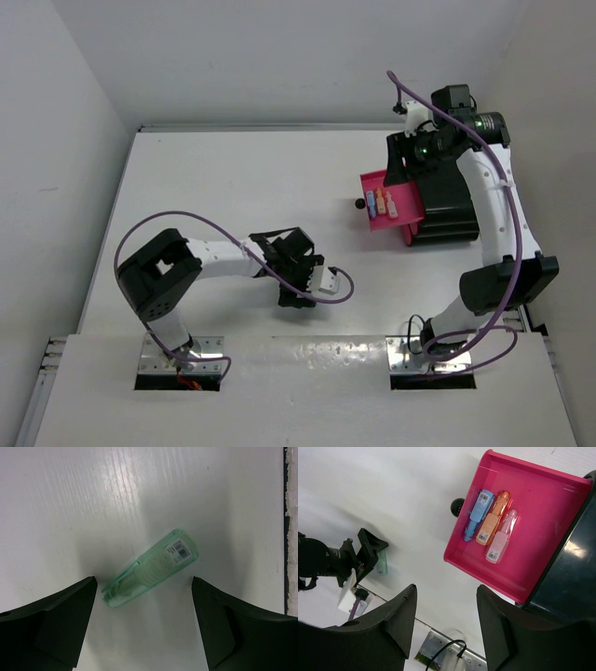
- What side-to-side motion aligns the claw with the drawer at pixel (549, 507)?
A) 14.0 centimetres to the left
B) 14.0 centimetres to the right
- B)
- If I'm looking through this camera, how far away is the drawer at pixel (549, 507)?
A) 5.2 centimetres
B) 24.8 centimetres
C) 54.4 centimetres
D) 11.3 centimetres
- B)
